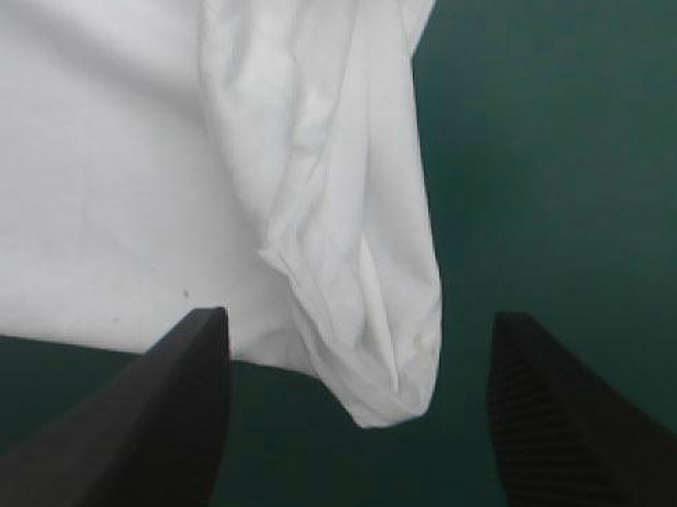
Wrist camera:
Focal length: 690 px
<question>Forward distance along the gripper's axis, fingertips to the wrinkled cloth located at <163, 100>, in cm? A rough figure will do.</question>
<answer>14</answer>
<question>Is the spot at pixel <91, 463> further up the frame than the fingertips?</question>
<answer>no</answer>
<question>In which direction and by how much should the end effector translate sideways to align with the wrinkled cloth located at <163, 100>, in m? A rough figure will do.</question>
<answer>0.07 to the left</answer>
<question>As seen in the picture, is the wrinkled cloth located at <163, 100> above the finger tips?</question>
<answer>yes</answer>
